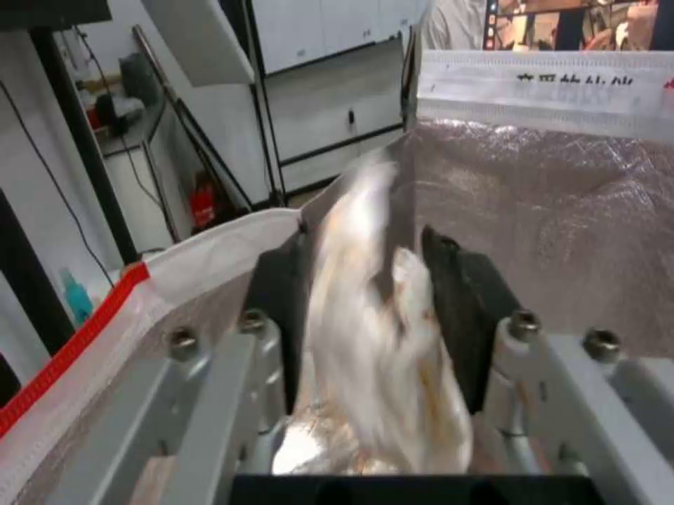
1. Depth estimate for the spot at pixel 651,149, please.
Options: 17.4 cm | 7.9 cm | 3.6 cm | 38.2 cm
17.4 cm
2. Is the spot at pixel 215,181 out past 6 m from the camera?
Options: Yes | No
No
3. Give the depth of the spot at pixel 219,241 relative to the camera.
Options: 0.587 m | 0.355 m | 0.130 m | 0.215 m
0.215 m
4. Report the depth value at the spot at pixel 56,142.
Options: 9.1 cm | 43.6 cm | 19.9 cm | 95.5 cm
95.5 cm
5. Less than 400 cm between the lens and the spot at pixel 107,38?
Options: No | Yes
Yes
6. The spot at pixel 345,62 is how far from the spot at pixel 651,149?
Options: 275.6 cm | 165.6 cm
275.6 cm
